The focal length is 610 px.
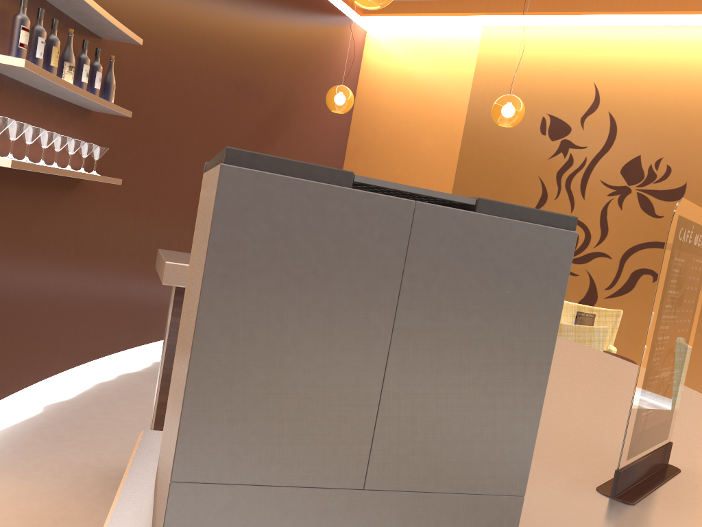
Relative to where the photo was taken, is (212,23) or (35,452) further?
(212,23)

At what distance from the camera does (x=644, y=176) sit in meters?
6.18

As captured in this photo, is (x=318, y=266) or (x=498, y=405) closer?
(x=318, y=266)

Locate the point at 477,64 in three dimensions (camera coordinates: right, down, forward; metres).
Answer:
(1.47, -2.30, 7.04)

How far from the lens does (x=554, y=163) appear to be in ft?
21.7

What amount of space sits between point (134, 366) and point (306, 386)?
4661 millimetres

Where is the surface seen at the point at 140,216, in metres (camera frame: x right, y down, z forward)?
(-1.60, -0.36, 4.62)

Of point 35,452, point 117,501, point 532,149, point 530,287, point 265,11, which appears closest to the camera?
point 530,287

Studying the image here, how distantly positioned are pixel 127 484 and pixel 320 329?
350mm

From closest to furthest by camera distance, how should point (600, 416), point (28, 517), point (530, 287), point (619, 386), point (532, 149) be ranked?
point (530, 287)
point (600, 416)
point (619, 386)
point (28, 517)
point (532, 149)

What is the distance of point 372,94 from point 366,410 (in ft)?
24.9

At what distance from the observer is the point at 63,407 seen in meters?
3.66

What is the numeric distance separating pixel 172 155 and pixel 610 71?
4.55 m

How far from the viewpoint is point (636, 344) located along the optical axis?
6.19 meters

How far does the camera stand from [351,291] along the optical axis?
42 cm

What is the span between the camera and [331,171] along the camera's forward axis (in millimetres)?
405

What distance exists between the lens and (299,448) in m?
0.42

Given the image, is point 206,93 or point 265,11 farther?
point 265,11

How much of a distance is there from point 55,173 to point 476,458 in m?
3.04

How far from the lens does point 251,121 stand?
5981 mm

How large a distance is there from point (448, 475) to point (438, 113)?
7.14m

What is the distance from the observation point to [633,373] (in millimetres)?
1838

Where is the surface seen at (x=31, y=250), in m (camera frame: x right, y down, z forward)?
(-1.78, -0.07, 3.40)
